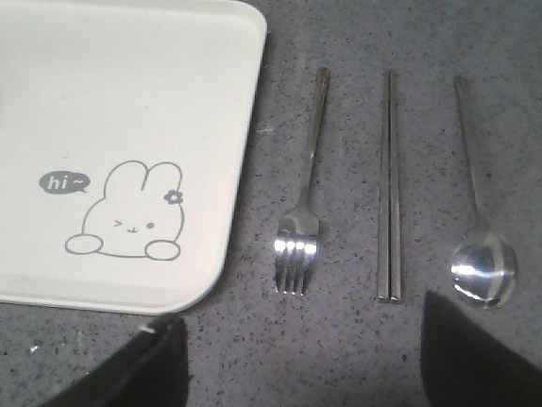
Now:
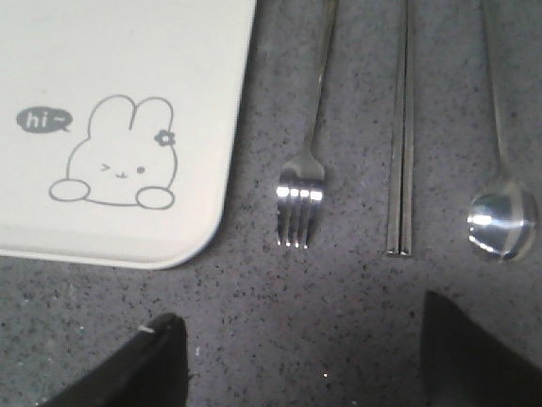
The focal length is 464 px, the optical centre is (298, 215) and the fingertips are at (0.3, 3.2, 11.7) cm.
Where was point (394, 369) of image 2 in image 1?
out of view
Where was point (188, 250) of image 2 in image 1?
[191, 297]
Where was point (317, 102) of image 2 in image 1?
[311, 164]
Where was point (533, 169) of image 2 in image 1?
[510, 222]
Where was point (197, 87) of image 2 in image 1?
[204, 153]
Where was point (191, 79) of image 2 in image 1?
[198, 147]
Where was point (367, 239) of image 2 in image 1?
[359, 286]
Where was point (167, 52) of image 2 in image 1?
[178, 124]
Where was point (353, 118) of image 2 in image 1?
[344, 179]
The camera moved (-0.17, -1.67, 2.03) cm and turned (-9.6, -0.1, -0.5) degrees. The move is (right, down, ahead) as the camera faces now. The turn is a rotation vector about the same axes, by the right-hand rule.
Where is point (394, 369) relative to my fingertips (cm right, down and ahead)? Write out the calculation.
Match in image 1: out of view, so can't triangulate
Depth ≈ 22.6 cm
Right of the camera = (x − centre x) × depth ÷ focal length = (394 − 298) × 22.6 ÷ 464 = 4.7 cm
Down from the camera = (y − centre y) × depth ÷ focal length = (369 − 215) × 22.6 ÷ 464 = 7.5 cm
Offset = (right, down, depth) − fingertips = (4.7, 7.5, 22.6) − (0.3, 3.2, 11.7) = (4.4, 4.3, 10.9) cm
If I closed now, would that point be between the fingertips? no
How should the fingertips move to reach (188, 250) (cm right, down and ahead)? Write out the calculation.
Match in image 1: (191, 297)
Lens distortion: small
Corrected for the turn = (191, 297) rotated by (9.6, 0.1, 0.5) degrees = (193, 217)
Disparity in y = 217 − 250 = -33 px
Pixels from centre = 217 − 215 = 2 px
Depth = (focal length × move down − pixels from centre × move ahead) ÷ disparity = (464 × (-1.67) − 2 × 2.03) ÷ (-33) = (-774.88 − 4.06) ÷ (-33) = -778.94 ÷ (-33) = 23.6 cm
Right of the camera = (x − centre x) × depth ÷ focal length = (188 − 298) × 23.6 ÷ 464 = -5.6 cm
Down from the camera = (y − centre y) × depth ÷ focal length = (250 − 215) × 23.6 ÷ 464 = 1.8 cm
Offset = (right, down, depth) − fingertips = (-5.6, 1.8, 23.6) − (0.3, 3.2, 11.7) = (-5.9, -1.4, 11.9) cm
If I closed now, would that point be between the fingertips? no
